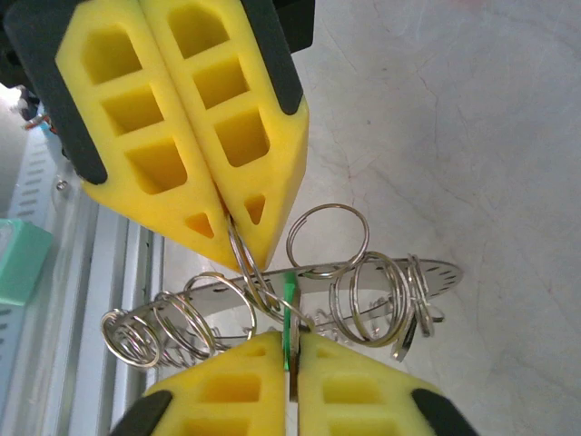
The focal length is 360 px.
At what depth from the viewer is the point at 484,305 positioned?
0.220 metres

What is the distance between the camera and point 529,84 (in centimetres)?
28.3

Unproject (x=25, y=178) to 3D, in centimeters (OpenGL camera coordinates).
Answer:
(-24.4, 3.8, -33.1)

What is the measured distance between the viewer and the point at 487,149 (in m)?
0.266

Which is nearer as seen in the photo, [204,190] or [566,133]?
[204,190]

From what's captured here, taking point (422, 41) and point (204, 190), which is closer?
point (204, 190)

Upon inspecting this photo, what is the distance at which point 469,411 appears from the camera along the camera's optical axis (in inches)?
7.82

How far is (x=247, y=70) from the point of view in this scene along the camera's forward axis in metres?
0.075

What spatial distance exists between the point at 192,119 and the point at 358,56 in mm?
296

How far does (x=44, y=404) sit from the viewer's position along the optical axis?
0.240 metres

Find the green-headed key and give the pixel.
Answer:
(288,323)

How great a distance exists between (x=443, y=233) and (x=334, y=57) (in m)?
0.194

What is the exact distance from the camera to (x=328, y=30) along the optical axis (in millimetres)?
349

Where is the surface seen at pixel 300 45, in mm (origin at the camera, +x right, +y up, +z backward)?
(5, 64, -131)

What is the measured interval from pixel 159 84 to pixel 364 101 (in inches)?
10.21

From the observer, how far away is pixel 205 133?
75 millimetres

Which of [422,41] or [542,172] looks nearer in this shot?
[542,172]

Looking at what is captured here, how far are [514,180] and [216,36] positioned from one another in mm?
248
